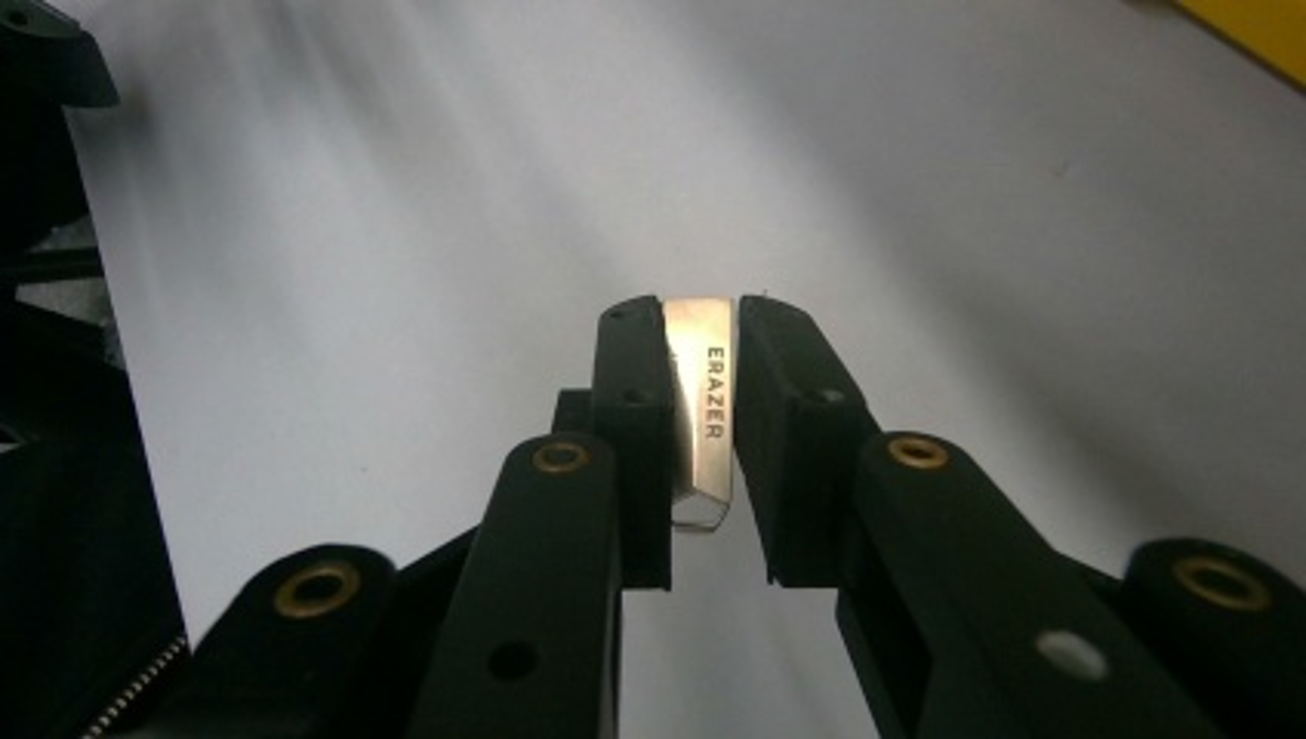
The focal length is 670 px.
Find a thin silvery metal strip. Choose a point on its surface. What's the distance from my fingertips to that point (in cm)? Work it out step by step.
Where the fingertips would meet: at (704, 408), depth ≈ 11.2 cm
Thin silvery metal strip: at (700, 318), depth ≈ 10.2 cm
Forward = object depth − fingertip depth = 10.2 − 11.2 = -1.0 cm
Right of the fingertips ≈ -0.1 cm
Down from the fingertips ≈ -1.4 cm
Straight-line distance = √(forward² + right² + down²) = √((-1.0)² + (-0.1)² + (-1.4)²) = 1.7 cm
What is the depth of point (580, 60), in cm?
19.7
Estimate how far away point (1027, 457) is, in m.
0.13
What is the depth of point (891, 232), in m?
0.15
